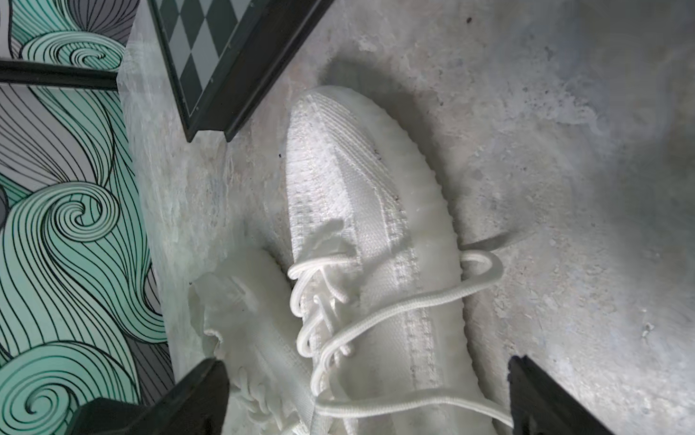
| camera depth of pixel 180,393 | 8.3 cm |
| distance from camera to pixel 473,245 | 15.7 cm |
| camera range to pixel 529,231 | 13.7 cm |
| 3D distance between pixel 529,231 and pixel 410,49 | 10.1 cm |
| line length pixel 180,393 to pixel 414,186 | 11.5 cm |
